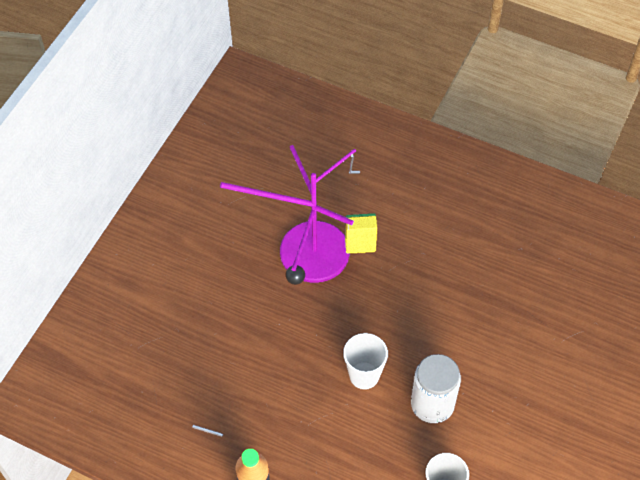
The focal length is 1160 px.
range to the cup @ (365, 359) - 2.4 m.
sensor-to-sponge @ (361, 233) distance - 2.4 m.
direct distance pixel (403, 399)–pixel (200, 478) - 0.4 m.
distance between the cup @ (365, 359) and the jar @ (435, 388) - 0.2 m.
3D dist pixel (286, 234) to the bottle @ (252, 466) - 0.6 m.
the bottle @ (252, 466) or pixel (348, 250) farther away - Pixel (348, 250).
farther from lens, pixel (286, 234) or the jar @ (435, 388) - Pixel (286, 234).
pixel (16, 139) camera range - 2.0 m.
